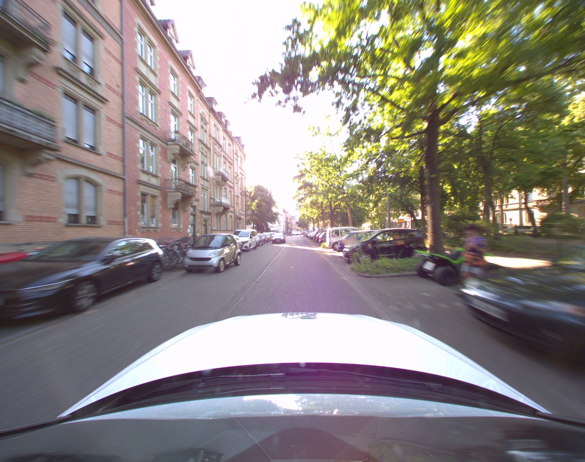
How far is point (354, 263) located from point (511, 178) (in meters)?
19.3

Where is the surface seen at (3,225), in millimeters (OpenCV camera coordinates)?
(-9970, -128, 7440)

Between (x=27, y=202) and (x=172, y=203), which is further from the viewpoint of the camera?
(x=172, y=203)

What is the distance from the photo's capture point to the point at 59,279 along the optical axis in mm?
4145

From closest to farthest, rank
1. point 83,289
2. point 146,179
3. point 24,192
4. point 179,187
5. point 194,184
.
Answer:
1. point 83,289
2. point 24,192
3. point 146,179
4. point 179,187
5. point 194,184

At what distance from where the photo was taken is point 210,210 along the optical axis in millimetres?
25055

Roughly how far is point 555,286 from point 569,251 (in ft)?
5.25

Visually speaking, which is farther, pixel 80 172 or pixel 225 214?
pixel 225 214

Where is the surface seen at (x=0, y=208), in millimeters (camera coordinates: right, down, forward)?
(-10170, -732, 7527)

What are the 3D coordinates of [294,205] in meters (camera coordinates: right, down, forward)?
(-0.47, -4.83, 44.28)

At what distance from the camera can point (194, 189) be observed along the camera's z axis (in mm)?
21316

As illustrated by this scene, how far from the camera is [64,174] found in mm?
9407

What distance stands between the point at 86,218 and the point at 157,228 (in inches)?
201

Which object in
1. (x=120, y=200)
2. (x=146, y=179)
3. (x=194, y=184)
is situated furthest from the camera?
(x=194, y=184)

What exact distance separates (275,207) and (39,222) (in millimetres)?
52990

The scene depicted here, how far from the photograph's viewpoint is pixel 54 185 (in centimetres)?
903

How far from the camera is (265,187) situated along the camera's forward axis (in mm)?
63962

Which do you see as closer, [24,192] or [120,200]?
[24,192]

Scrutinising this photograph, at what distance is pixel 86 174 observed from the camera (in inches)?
411

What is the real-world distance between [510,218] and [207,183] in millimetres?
50104

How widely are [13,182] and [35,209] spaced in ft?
3.59

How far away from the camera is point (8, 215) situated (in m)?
7.65

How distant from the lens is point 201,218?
22600 mm
